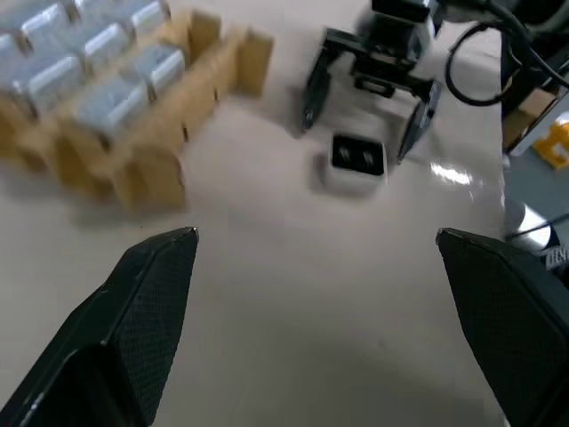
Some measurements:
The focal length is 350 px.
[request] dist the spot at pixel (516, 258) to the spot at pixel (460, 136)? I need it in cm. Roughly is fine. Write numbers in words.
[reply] twenty-seven centimetres
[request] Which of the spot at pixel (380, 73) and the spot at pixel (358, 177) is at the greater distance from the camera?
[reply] the spot at pixel (380, 73)
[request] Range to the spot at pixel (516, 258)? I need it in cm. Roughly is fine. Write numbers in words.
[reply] seven centimetres
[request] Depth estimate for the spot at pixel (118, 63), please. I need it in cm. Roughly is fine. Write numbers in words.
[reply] twenty-two centimetres
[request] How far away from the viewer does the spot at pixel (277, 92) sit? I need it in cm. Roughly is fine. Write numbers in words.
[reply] twenty-nine centimetres
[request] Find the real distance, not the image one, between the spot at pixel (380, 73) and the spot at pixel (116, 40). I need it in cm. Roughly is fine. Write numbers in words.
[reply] twenty centimetres
